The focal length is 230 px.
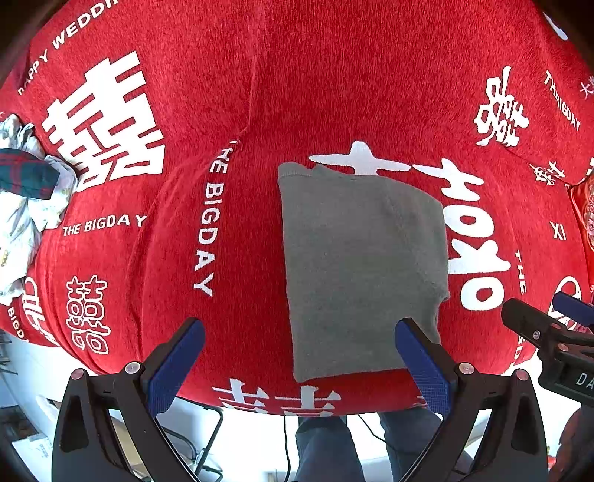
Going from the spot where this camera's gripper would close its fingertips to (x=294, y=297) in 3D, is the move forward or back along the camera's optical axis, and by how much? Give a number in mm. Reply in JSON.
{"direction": "forward", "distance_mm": 162}

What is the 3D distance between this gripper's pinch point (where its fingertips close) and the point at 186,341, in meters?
0.07

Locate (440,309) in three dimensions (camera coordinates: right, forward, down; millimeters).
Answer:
(238, 312, 103)

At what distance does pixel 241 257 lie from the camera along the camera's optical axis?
13.48 inches

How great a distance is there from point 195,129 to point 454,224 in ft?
1.73

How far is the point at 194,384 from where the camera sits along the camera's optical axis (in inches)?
12.26

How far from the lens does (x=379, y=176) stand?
333mm

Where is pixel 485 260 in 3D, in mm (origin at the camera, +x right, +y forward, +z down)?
(366, 331, 26)

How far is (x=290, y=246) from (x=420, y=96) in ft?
1.11

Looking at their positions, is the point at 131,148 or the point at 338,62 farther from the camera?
the point at 131,148

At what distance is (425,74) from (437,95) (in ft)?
0.17

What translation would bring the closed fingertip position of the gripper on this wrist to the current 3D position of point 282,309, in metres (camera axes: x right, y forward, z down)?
(-0.021, 0.195, 0.057)

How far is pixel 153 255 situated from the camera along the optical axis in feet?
1.18

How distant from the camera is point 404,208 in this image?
316mm

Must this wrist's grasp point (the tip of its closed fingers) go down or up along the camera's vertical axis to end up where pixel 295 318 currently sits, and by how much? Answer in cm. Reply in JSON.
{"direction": "down", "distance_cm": 5.7}

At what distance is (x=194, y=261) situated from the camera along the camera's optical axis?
1.129ft

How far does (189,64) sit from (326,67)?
8.62 inches

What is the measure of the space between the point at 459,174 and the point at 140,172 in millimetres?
695

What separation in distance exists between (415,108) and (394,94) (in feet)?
0.17

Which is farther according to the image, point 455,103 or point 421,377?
point 455,103

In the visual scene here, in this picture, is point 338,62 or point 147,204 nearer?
point 338,62

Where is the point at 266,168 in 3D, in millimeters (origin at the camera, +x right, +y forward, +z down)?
(-52, 380, -137)

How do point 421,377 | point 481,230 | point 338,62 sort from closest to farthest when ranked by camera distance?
point 421,377, point 338,62, point 481,230

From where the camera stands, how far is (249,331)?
0.32m

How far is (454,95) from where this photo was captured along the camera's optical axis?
259 millimetres

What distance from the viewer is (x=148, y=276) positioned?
35.3 cm

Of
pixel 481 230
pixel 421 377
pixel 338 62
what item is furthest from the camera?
pixel 481 230
